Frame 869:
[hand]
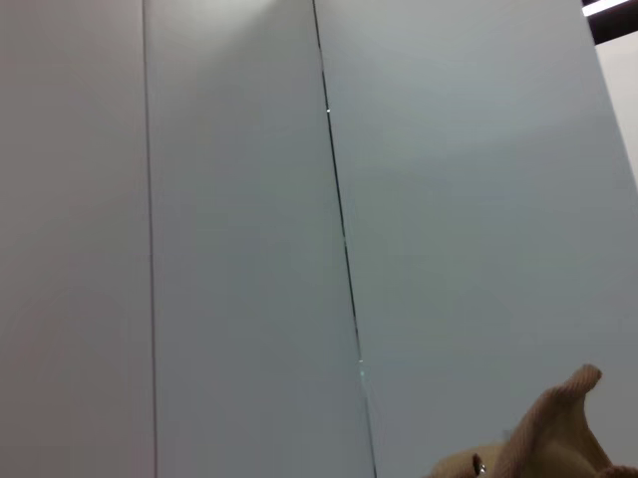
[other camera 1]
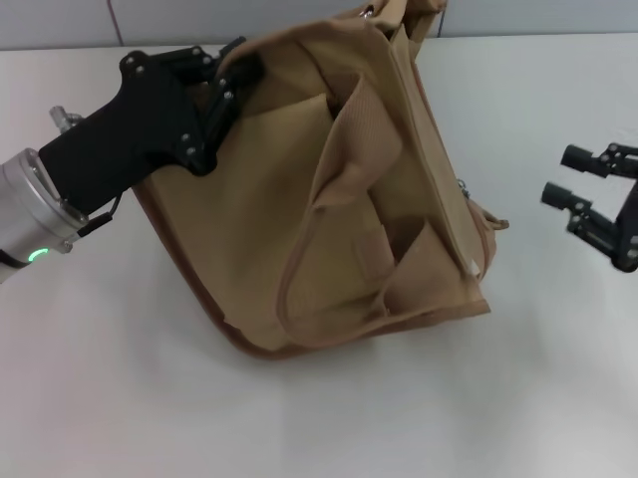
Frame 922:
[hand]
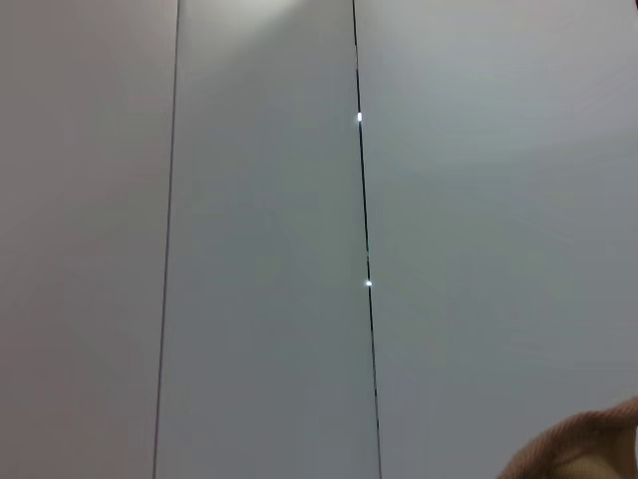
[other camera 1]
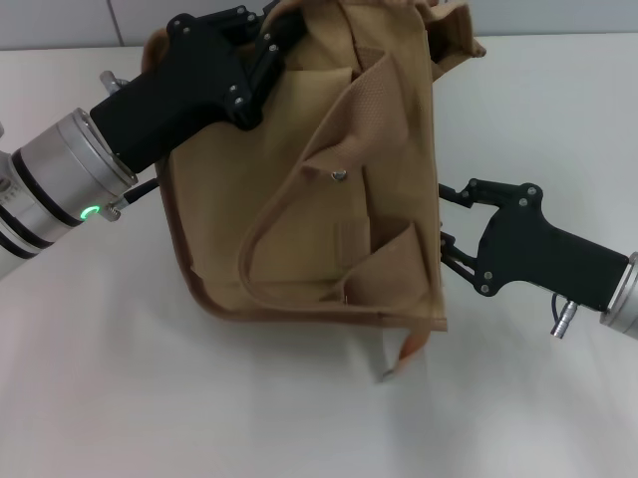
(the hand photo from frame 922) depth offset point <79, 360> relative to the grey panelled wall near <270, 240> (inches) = -10
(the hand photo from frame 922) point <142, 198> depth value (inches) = 20
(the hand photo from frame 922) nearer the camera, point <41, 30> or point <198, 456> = point <41, 30>
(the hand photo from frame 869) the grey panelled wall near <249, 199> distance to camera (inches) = 28
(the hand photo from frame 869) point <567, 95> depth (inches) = 32
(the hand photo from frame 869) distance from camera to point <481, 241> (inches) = 33
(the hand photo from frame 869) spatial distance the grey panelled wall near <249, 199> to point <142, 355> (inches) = 10
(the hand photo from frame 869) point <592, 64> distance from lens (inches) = 32
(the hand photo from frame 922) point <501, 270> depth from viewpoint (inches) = 31
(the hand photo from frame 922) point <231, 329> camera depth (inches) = 23
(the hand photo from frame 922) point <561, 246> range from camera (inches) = 30
